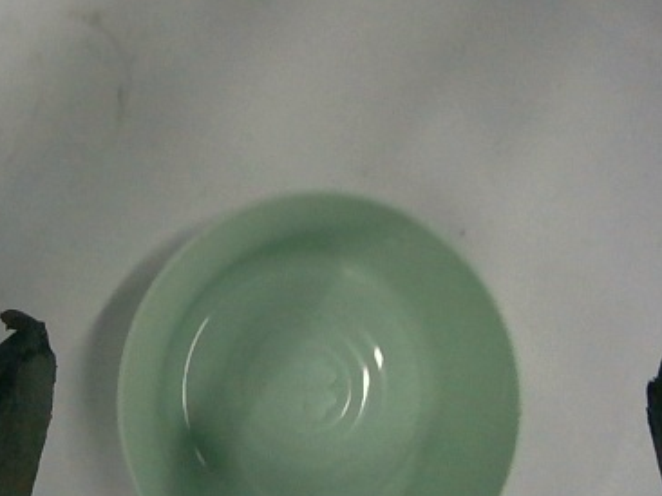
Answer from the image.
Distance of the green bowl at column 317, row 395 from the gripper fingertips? 16.0cm
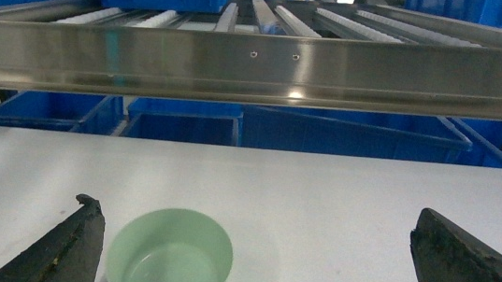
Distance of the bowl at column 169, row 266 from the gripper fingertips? 32.0cm
